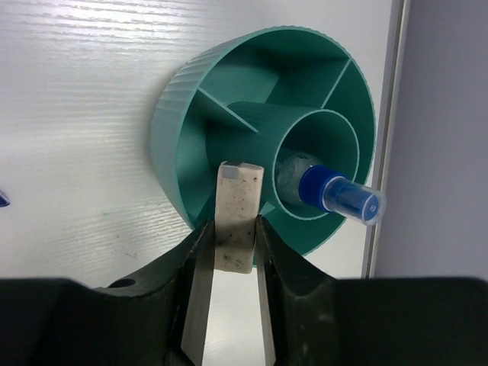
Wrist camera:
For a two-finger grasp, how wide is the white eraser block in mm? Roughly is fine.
I'd say 19 millimetres.

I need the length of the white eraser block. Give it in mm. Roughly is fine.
Around 54 millimetres long.

